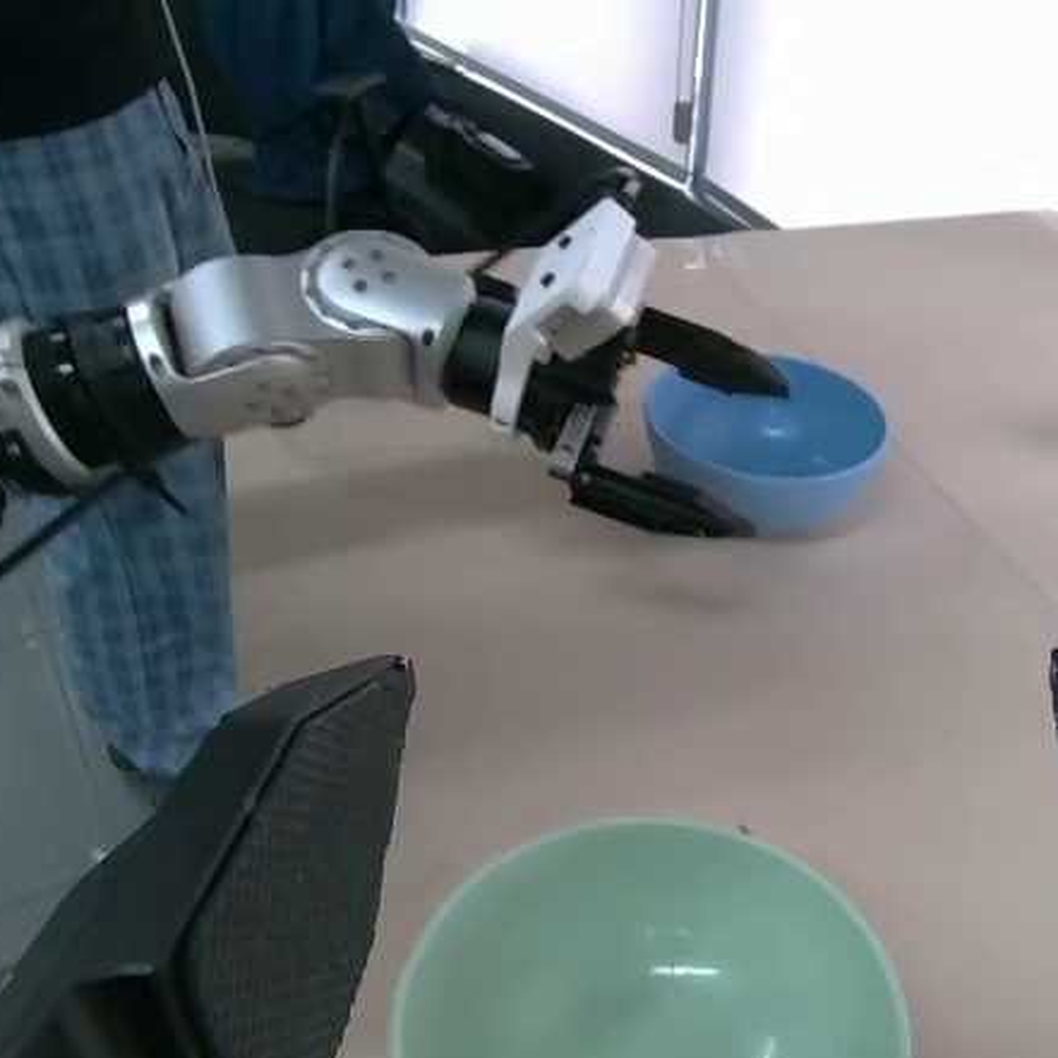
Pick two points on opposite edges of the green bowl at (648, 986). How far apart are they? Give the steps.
Actual size: about 13.7 cm
Endpoints: (401, 986), (898, 986)
Apparent size = 898 - 401 = 497 px
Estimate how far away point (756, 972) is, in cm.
30.4
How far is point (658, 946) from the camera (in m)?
0.309
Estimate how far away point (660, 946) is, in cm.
30.9
